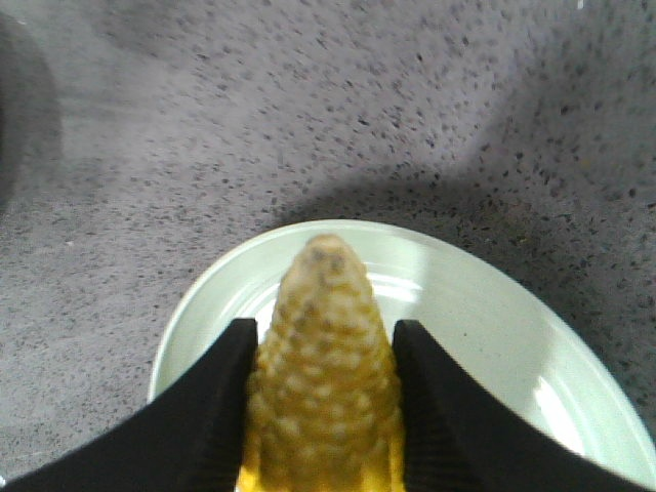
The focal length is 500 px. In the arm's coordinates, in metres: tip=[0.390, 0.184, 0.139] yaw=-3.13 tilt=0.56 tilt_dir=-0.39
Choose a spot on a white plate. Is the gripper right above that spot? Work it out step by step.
White plate: pixel (510, 342)
Spot straight below the gripper: (412, 292)
Gap right in the picture ~ 0.033 m
Gap up in the picture ~ -0.010 m
Picture right, in the arm's axes = (cos(yaw), sin(yaw)) = (cos(-3.13), sin(-3.13)) = (-1.000, -0.012)
Picture up, in the arm's axes = (-sin(yaw), cos(yaw)) = (0.012, -1.000)
Move = gap right * picture right + gap up * picture up = 0.033 * (-1.000, -0.012) + (-0.010) * (0.012, -1.000) = (-0.033, 0.010) m
Goal = tip + move = (0.390, 0.184) + (-0.033, 0.010) = (0.357, 0.194) m
Distance to move = sqrt((-0.033)**2 + 0.010**2) = 0.034 m
Lined up (within 0.02 m)? 0.034 >= 0.02, so no
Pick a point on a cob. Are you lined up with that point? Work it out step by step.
Cob: pixel (324, 420)
Spot straight below the gripper: (412, 292)
Gap right in the picture ~ 0.016 m, after correcting for the viewing angle (in raw pixels, the point is left of the landing spot)
Gap up in the picture ~ 0.002 m
Picture right, in the arm's axes = (cos(yaw), sin(yaw)) = (cos(-3.13), sin(-3.13)) = (-1.000, -0.012)
Picture up, in the arm's axes = (-sin(yaw), cos(yaw)) = (0.012, -1.000)
Move = gap right * picture right + gap up * picture up = 0.016 * (-1.000, -0.012) + 0.002 * (0.012, -1.000) = (-0.016, -0.002) m
Goal = tip + move = (0.390, 0.184) + (-0.016, -0.002) = (0.374, 0.182) m
Distance to move = sqrt((-0.016)**2 + (-0.002)**2) = 0.016 m
Lined up (within 0.02 m)? 0.016 < 0.02, so yes
